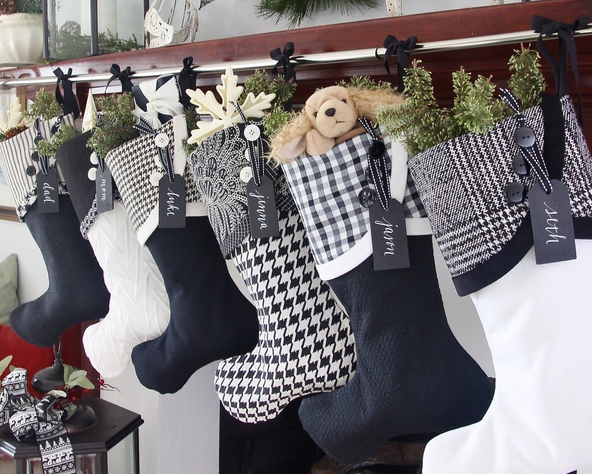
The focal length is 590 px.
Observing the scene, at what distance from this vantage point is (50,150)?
1.18 metres

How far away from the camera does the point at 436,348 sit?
2.59 feet

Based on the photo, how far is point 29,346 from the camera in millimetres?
2111

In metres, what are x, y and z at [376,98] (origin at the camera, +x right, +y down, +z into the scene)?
(0.10, -0.17, 0.73)

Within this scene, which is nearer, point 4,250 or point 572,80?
point 572,80

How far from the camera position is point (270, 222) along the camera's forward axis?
0.87 meters

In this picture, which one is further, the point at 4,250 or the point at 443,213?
the point at 4,250

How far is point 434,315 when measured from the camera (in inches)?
31.3

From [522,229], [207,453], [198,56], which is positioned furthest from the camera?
[207,453]

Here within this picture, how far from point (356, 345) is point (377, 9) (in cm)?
67

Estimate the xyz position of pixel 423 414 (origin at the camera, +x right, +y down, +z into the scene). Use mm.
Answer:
(171, 238, 790)

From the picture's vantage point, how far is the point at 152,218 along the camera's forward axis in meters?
1.01

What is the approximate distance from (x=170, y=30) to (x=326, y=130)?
0.64 metres

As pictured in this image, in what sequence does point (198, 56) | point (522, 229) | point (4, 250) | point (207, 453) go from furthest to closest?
point (4, 250) > point (207, 453) > point (198, 56) > point (522, 229)

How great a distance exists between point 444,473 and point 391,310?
21 cm

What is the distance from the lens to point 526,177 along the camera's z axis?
0.64 meters

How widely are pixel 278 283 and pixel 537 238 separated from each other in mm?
398

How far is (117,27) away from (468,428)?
3.90 feet

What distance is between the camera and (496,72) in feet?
2.51

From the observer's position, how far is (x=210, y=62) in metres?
0.98

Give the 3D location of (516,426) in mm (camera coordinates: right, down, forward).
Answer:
(260, 224, 696)

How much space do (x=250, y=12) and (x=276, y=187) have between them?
1.99ft

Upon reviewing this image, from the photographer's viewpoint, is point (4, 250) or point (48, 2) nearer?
point (48, 2)
